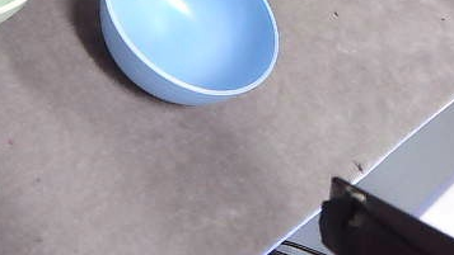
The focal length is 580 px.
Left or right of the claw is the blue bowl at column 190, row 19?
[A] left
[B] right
B
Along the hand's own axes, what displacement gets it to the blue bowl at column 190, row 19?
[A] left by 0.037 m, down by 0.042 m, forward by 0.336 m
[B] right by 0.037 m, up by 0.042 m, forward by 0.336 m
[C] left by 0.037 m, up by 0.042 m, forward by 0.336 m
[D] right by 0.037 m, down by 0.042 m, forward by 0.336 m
D
